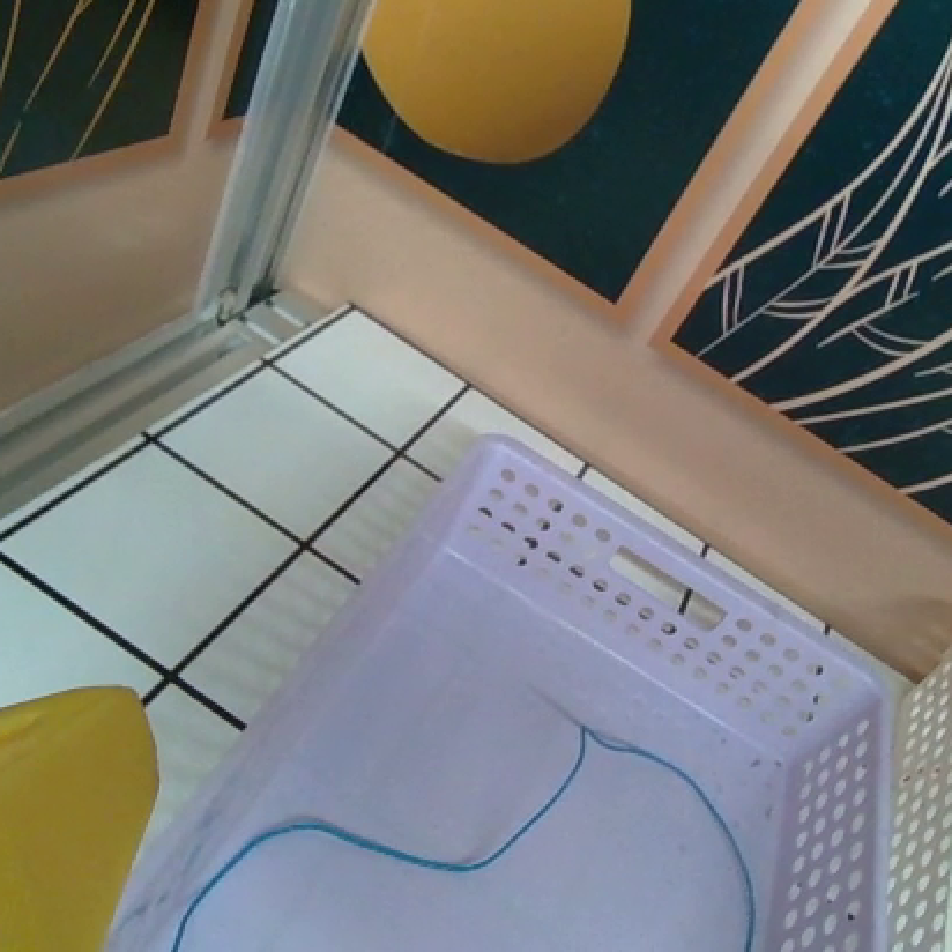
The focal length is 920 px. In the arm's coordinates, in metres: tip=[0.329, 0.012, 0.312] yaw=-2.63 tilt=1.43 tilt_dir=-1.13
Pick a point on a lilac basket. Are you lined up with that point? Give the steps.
Lilac basket: at (534, 615)
Spot straight below the gripper: below the image
Error right in the image: about 0.113 m
Error up in the image: about 0.290 m
Image right, in the arm's axes = (cos(yaw), sin(yaw)) = (cos(-2.63), sin(-2.63)) = (-0.872, -0.490)
Image up, in the arm's axes = (-sin(yaw), cos(yaw)) = (0.490, -0.872)
Move = error right * image right + error up * image up = 0.113 * (-0.872, -0.490) + 0.290 * (0.490, -0.872) = (0.044, -0.308) m
New position = tip + move = (0.329, 0.012) + (0.044, -0.308) = (0.373, -0.296) m
Length of the move = sqrt(0.044^2 + (-0.308)^2) = 0.311 m
Lined up (within 0.02 m)? 0.311 >= 0.02, so no
